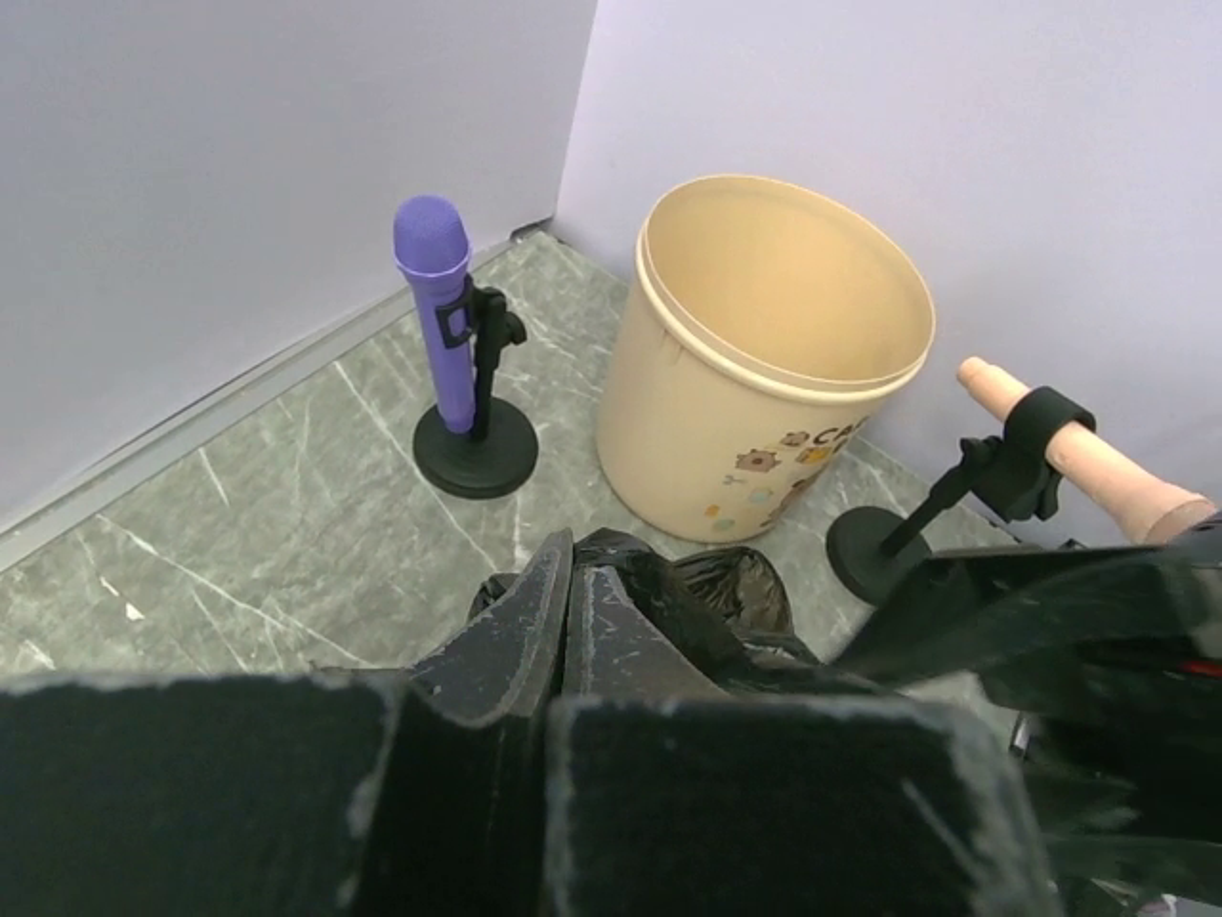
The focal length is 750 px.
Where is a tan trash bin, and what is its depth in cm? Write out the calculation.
Pixel: (778, 316)
Edge pixels: (608, 477), (856, 214)
Apparent size = √((856 − 608)² + (477 − 214)²) = 361 px
Actual size ≈ 31.0 cm
Distance from the camera = focal length × actual size / apparent size = 750 × 31.0 / 361 = 64.4 cm
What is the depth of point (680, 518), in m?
0.66
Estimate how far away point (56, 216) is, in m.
0.47
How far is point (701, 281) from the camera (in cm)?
67.3
